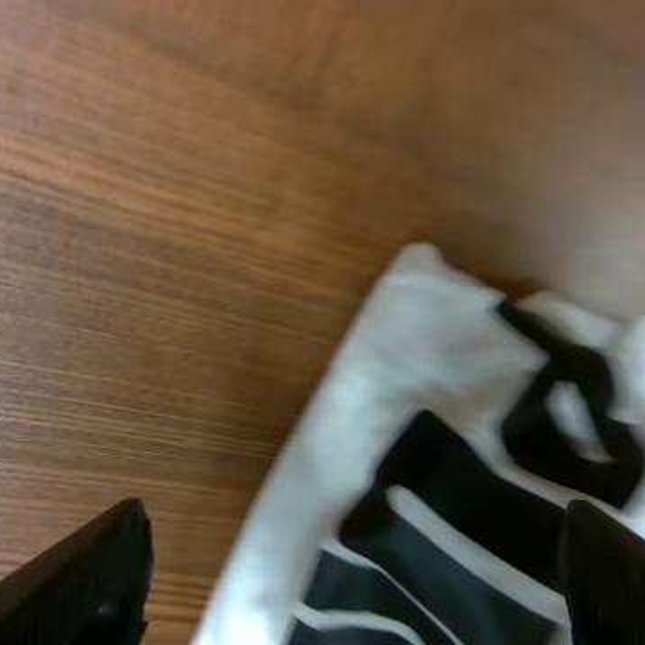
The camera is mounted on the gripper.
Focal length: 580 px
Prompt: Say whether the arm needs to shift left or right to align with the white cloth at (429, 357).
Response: Right

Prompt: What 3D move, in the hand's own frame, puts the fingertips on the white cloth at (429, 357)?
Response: Right 2.4 cm, down 2.7 cm and forward 10.5 cm

